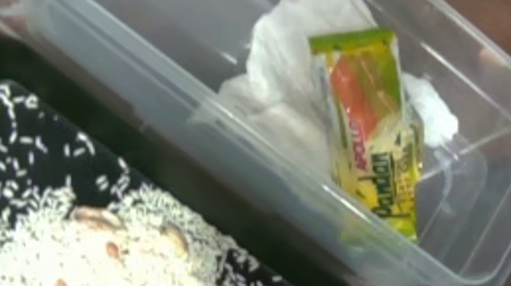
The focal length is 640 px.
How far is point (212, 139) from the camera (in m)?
0.345
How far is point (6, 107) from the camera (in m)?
0.377
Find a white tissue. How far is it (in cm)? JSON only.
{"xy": [271, 95], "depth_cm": 40.5}
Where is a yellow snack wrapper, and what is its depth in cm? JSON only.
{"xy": [377, 131], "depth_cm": 39.7}
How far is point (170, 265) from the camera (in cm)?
38.3
